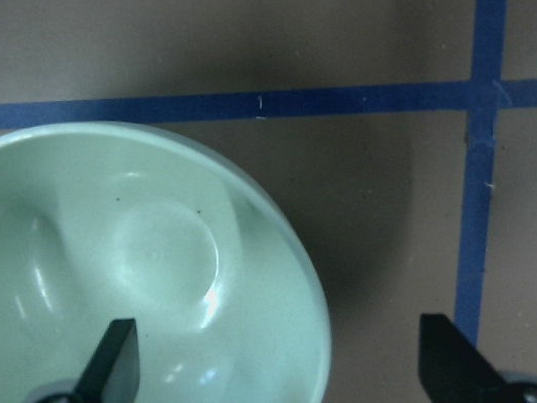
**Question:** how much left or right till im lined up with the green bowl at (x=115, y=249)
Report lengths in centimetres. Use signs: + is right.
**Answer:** -6.2

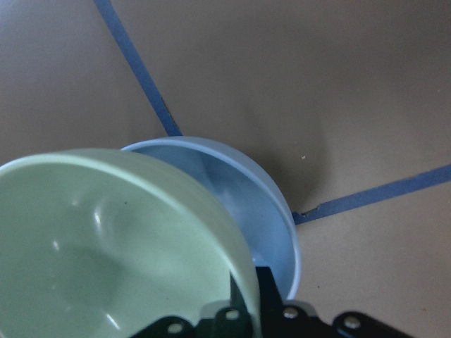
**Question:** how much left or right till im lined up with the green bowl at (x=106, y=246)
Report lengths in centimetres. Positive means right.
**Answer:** -7.6

